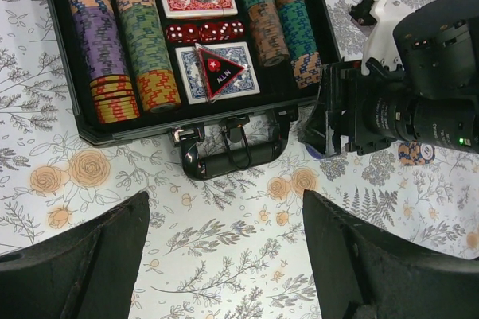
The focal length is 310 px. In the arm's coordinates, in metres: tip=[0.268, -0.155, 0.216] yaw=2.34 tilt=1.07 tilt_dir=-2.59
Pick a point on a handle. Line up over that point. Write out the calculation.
Handle: at (198, 169)
Going straight down, the gripper lands at: (156, 207)
Error right in the picture: about 0.040 m
Error up in the picture: about 0.042 m
Picture right, in the arm's axes = (cos(yaw), sin(yaw)) = (cos(2.34), sin(2.34)) = (-0.696, 0.718)
Picture up, in the arm's axes = (-sin(yaw), cos(yaw)) = (-0.718, -0.696)
Move = error right * picture right + error up * picture up = 0.040 * (-0.696, 0.718) + 0.042 * (-0.718, -0.696) = (-0.058, -0.001) m
Goal = tip + move = (0.268, -0.155) + (-0.058, -0.001) = (0.210, -0.156) m
Length of the move = sqrt((-0.058)^2 + (-0.001)^2) = 0.058 m
Lined up before the move (within 0.02 m)? 0.058 >= 0.02, so no
